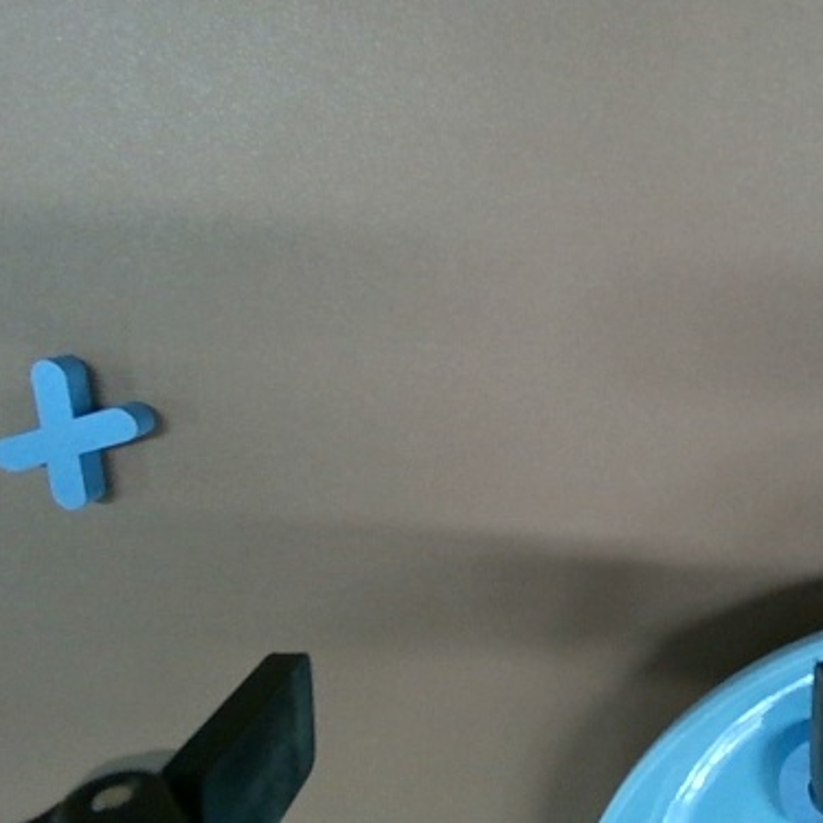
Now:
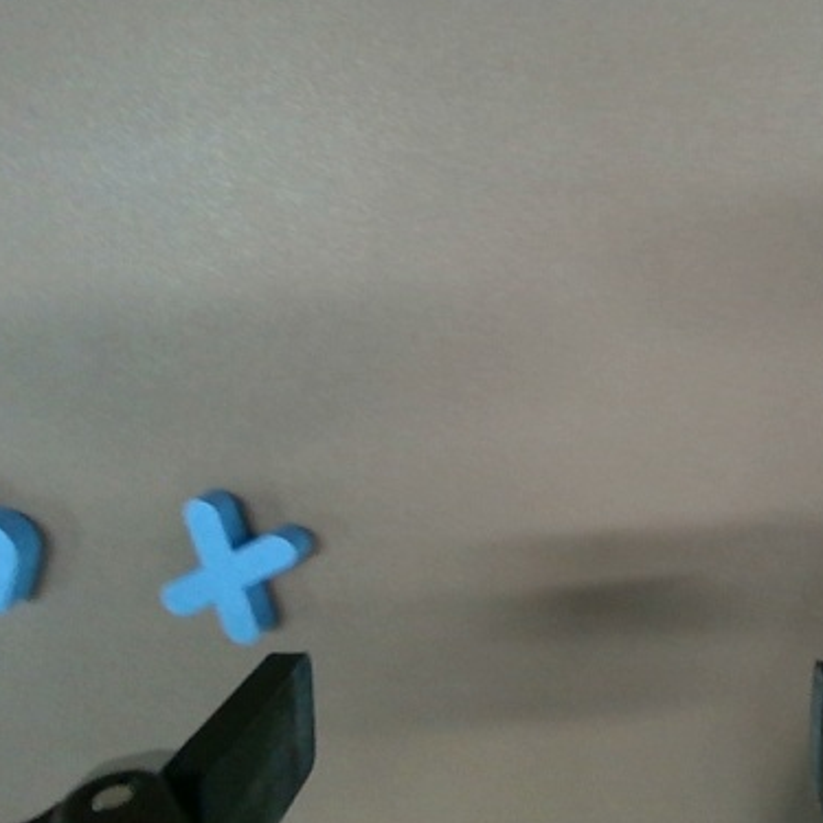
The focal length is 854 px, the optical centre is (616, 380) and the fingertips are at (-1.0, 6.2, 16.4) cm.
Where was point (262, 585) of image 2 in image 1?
[98, 455]
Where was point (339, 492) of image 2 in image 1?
[195, 383]
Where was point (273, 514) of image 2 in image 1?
[122, 389]
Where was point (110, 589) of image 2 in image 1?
out of view
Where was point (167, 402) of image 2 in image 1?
[35, 260]
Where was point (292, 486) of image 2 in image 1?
[148, 366]
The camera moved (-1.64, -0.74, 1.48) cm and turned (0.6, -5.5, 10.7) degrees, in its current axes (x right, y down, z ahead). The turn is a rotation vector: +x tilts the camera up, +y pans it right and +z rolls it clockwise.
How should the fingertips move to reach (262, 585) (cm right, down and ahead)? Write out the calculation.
Match in image 1: (98, 455)
Lens distortion: small
With the camera's turn undone = (98, 455) rotated by (-0.6, 5.5, -10.7) degrees = (225, 543)
Shift in y = 543 - 585 = -42 px
Pixels from centre = 543 - 380 = 163 px
Depth = (focal length · move down - pixels from centre · move ahead) / shift = (854 · (-0.74) - 163 · 1.48) / (-42) = (-631.96 - 241.24) / (-42) = -873.2 / (-42) = 20.8 cm
Right of the camera = (x - centre x) · depth / focal length = (262 - 616) · 20.8 / 854 = -8.6 cm
Down from the camera = (y - centre y) · depth / focal length = (585 - 380) · 20.8 / 854 = 5.0 cm
From the fingertips = (right, down, depth) - fingertips = (-8.6, 5.0, 20.8) - (-1.0, 6.2, 16.4) = (-7.6, -1.2, 4.4) cm
Is that point where the fingertips would close? no
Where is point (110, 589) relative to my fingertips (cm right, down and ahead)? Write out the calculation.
Match in image 1: out of view, so can't triangulate
Estimated depth ≈ 21.8 cm
Right of the camera ≈ -13.1 cm
Down from the camera ≈ 5.4 cm
From the fingertips = (right, down, depth) - fingertips = (-13.1, 5.4, 21.8) - (-1.0, 6.2, 16.4) = (-12.1, -0.8, 5.4) cm
Is that point where the fingertips would close? no
